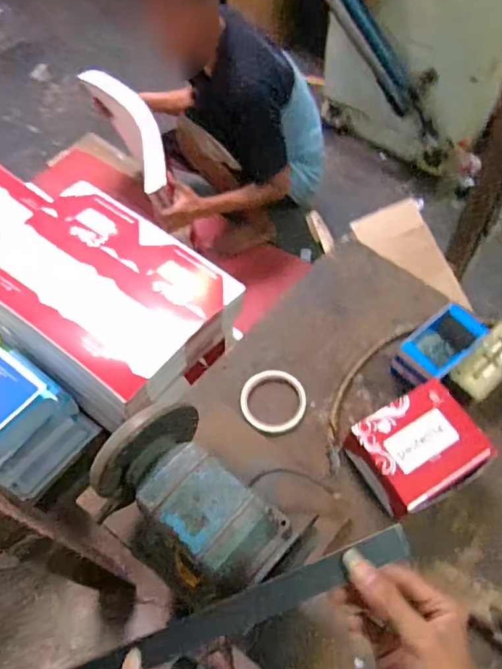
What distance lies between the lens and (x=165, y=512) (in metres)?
0.465

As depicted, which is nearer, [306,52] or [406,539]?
[406,539]

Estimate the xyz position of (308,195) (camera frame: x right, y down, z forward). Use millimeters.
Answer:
(195, -451, 1741)

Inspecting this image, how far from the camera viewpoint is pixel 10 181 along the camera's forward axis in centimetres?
168.3

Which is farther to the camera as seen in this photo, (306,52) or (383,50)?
(306,52)

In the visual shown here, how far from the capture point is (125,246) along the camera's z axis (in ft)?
4.174

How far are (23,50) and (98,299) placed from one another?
1882 millimetres

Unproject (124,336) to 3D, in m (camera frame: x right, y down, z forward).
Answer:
(-0.278, 0.011, 1.134)

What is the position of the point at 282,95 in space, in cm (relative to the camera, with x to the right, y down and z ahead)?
(9.1, -63.8, 146.5)

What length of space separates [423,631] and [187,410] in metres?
0.335

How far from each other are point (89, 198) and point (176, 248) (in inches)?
10.99

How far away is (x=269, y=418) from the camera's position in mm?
692

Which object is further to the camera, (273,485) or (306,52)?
(306,52)

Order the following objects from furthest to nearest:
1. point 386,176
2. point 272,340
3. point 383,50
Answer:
point 386,176 → point 383,50 → point 272,340

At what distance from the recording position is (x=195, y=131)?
1528 millimetres

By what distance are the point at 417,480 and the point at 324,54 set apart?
202.5cm

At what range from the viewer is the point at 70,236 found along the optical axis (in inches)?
51.25

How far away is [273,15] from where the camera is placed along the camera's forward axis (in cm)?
233.2

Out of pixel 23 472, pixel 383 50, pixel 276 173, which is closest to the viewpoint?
pixel 23 472

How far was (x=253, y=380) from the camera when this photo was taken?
717 mm

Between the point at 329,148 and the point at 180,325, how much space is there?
1.535 metres

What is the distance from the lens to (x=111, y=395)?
108.0cm

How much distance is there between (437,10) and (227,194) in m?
0.929
